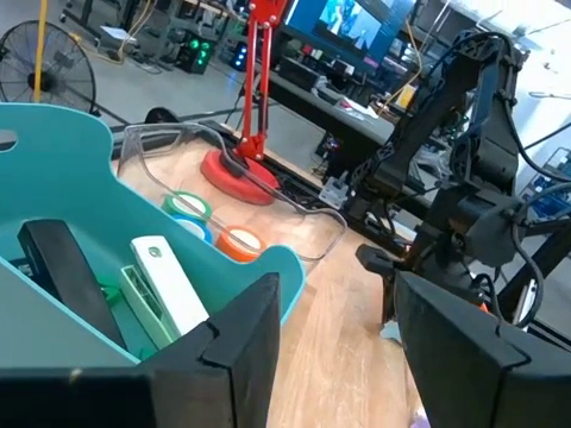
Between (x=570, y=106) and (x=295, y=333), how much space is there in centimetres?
544.3

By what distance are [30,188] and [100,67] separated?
3.81 m

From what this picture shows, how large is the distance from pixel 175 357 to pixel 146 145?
0.62m

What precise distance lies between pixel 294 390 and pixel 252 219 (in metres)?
0.30

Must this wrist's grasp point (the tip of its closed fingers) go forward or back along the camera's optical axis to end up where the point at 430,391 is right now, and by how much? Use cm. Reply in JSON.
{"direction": "back", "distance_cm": 2.6}

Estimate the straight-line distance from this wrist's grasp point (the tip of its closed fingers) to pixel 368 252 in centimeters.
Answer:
39.5

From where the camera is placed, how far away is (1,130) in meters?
0.32

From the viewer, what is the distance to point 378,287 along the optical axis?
62.7 cm

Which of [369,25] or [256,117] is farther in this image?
[369,25]

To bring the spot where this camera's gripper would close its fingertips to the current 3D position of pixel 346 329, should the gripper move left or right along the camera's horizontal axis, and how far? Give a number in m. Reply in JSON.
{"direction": "right", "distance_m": 0.064}

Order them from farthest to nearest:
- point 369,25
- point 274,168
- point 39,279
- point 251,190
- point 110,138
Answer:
point 369,25 > point 274,168 > point 251,190 > point 110,138 > point 39,279

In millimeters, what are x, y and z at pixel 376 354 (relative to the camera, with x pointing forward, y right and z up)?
(474, 114, -176)

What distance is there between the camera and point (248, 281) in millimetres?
356

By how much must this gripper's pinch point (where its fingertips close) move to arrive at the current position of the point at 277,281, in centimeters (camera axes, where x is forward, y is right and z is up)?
(-0.8, -1.6, 0.3)

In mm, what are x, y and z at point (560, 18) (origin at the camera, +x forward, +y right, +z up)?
(4255, 3150, 2238)

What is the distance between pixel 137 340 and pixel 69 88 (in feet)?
6.96

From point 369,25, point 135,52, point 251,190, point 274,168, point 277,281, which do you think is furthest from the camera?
point 135,52

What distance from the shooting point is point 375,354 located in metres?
0.47

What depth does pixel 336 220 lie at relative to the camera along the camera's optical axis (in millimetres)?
784

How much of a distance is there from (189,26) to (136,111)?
2025 millimetres

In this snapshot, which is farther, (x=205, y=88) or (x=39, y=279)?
(x=205, y=88)

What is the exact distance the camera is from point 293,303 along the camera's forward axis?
0.892 feet

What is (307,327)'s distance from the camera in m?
0.46

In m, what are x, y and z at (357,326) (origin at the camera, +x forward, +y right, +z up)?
(0.508, 0.096, -0.150)

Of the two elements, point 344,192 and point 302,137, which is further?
point 302,137

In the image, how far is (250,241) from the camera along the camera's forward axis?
0.50 m

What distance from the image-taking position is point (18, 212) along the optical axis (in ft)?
1.19
